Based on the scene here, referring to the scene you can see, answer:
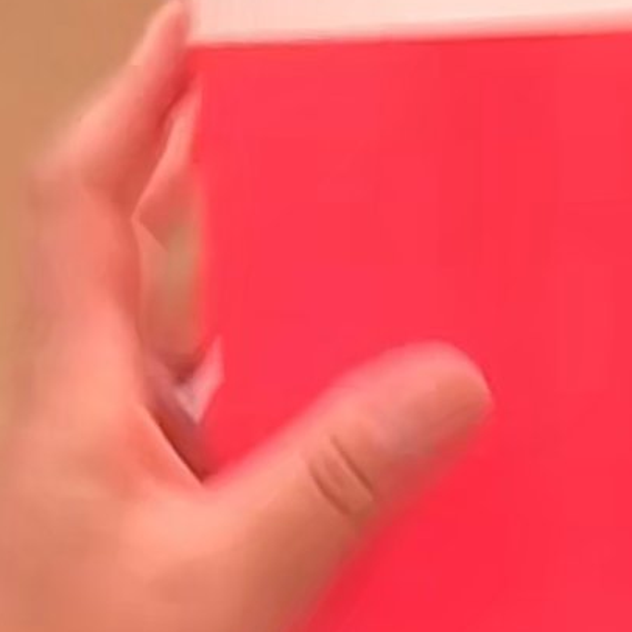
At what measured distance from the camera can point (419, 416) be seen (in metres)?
0.183

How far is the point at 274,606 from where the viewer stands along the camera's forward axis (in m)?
0.186

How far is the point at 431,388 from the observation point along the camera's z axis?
0.599ft

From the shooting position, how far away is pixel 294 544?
0.185 m

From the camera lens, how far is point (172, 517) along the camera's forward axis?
186 millimetres

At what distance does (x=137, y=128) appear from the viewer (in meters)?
0.211

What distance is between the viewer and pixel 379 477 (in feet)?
0.606

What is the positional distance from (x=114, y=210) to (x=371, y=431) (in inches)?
2.45

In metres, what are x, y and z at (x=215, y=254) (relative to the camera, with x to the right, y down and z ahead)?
(-0.018, -0.011, 0.209)

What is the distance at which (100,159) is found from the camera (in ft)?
0.685

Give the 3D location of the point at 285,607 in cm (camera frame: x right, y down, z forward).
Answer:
(-0.5, 4.5, 18.6)

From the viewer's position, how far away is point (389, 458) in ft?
0.604

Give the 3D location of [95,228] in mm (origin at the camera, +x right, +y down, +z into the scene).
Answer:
(-39, -16, 206)
